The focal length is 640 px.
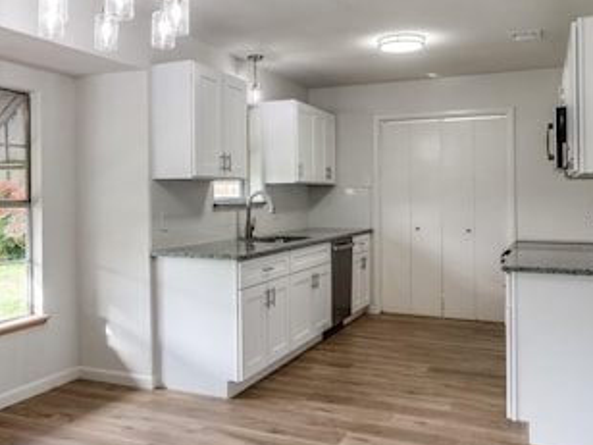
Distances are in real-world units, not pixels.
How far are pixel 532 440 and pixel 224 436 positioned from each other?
157 centimetres

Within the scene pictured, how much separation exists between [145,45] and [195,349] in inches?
80.8

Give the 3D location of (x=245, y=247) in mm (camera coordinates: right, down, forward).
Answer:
(-379, 175, 4662)

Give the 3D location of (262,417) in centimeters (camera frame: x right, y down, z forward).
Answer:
(-21, 112, 382)

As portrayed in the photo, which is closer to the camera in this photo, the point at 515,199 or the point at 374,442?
the point at 374,442

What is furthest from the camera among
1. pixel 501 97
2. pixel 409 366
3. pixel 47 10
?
pixel 501 97

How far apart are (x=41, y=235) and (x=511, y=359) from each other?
2939mm

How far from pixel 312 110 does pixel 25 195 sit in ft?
9.45

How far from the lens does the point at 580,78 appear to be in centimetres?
319

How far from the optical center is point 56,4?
2361 millimetres

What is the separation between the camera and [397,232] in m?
6.86

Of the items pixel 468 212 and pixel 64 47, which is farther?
pixel 468 212

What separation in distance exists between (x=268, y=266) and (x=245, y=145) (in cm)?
110

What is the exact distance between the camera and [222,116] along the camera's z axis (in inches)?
182

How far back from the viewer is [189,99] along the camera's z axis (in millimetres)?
4207

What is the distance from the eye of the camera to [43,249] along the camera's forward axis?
13.8ft

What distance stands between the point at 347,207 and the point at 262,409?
11.2ft

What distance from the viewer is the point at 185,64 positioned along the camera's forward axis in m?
4.20

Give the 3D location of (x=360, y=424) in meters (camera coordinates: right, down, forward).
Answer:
(0.35, 1.12, 3.71)

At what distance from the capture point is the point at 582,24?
3.17 metres

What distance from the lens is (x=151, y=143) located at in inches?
169

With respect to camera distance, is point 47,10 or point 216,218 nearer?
point 47,10

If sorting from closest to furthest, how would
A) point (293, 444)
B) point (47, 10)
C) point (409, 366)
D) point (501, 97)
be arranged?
point (47, 10) < point (293, 444) < point (409, 366) < point (501, 97)
